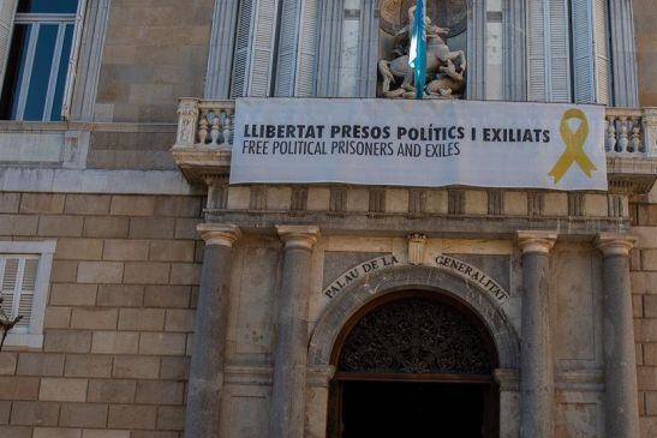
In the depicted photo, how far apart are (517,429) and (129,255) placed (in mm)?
6720

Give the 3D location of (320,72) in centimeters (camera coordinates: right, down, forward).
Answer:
(-12, -248, 1593)

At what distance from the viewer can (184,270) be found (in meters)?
14.8

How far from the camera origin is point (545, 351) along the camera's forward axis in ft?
42.8

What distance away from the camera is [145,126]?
15918 millimetres

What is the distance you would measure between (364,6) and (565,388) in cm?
750

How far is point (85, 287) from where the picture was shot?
15.0m

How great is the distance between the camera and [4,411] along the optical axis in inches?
569

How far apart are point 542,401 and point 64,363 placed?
24.1 ft

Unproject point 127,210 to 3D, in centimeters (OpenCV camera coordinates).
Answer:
(-321, -12, 1537)

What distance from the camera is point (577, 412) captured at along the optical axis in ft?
43.0

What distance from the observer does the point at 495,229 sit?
45.3ft

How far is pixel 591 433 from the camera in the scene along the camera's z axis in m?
13.0

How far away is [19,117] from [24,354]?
4358mm

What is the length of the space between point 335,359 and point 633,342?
4505 millimetres

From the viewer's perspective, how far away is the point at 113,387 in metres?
14.4

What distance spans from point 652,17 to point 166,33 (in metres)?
8.50

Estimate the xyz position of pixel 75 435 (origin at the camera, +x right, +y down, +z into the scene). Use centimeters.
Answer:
(-381, 328, 1422)

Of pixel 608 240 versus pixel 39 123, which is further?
pixel 39 123
